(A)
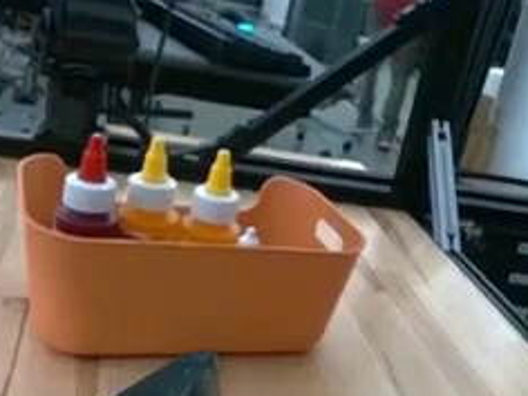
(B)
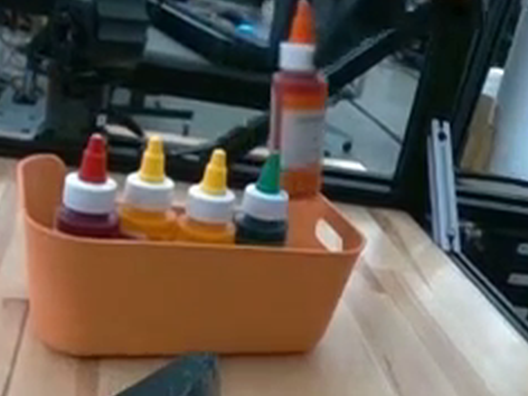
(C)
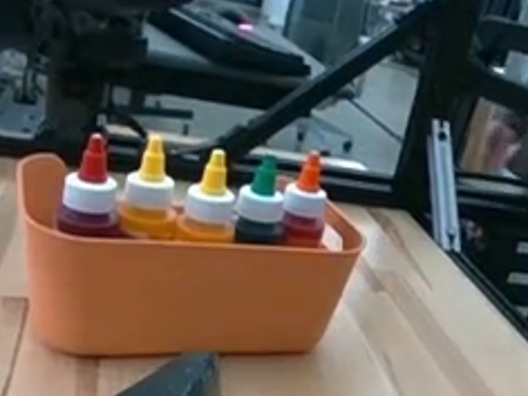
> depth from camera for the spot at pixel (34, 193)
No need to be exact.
Approximately 463 millimetres
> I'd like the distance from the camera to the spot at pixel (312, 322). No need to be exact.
Approximately 464 millimetres
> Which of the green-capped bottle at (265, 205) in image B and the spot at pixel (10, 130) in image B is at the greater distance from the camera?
The spot at pixel (10, 130) in image B
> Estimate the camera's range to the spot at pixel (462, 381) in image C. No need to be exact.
Approximately 470 millimetres
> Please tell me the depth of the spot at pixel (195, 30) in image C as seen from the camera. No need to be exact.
Approximately 864 millimetres
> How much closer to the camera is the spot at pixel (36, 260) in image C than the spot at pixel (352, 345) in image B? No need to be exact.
81 millimetres
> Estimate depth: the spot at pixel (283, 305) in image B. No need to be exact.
Approximately 451 millimetres
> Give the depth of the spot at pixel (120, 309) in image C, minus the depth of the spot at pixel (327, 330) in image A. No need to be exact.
-87 millimetres
